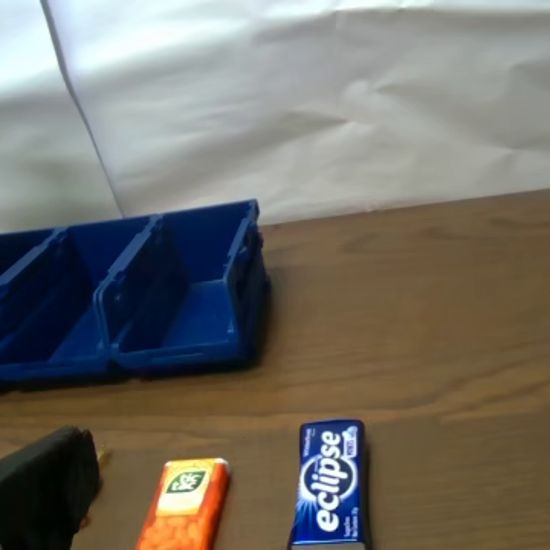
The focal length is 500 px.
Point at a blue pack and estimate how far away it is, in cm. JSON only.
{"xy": [330, 521], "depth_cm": 23.9}
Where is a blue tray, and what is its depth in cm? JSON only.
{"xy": [103, 298], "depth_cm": 36.1}
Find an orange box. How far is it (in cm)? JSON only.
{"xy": [188, 503], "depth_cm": 26.9}
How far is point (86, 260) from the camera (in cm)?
50.2
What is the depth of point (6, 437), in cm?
36.1
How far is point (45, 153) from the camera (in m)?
0.574
